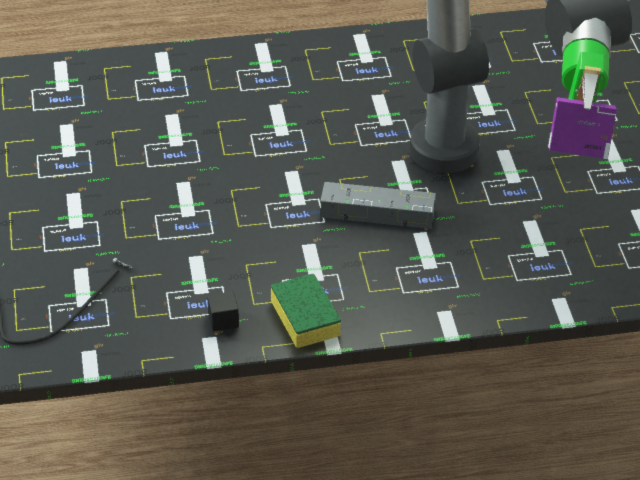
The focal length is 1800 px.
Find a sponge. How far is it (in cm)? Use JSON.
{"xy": [305, 310], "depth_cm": 267.2}
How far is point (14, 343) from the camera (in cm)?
266.1
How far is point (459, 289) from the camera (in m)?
2.759
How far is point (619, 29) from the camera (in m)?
2.564
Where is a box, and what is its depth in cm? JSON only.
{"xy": [377, 205], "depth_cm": 284.6}
